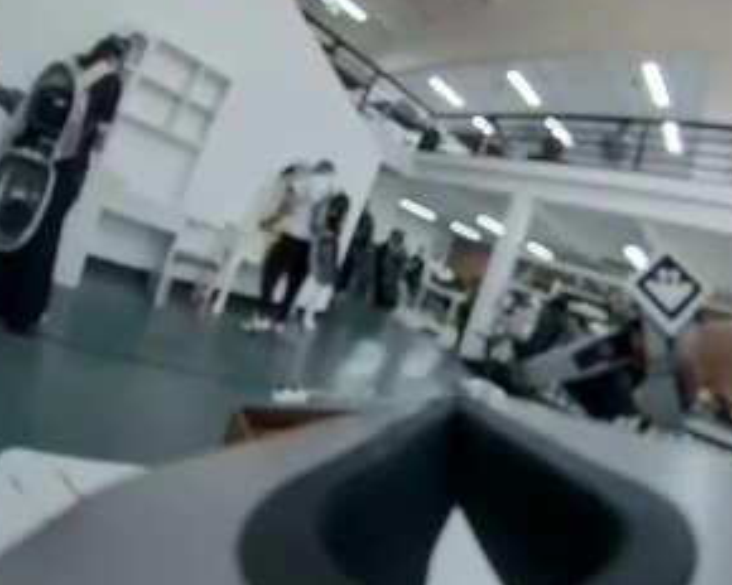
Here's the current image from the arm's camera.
### Roughly how far is the surface at (261, 369) from the surface at (175, 233) in the actual scene in centimetres? Digits only.
118

### Please report the distance between the lens and the surface at (437, 175). I need it in centimetres. Digits only.
575

### Compare the surface at (122, 39) with the surface at (246, 3): which one is closer to the camera?
surface at (122, 39)

